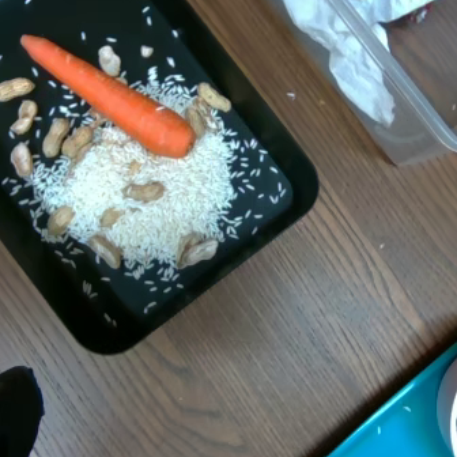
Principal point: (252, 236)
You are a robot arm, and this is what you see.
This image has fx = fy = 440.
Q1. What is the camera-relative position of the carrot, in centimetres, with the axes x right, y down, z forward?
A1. (-6.5, -7.3, 28.7)

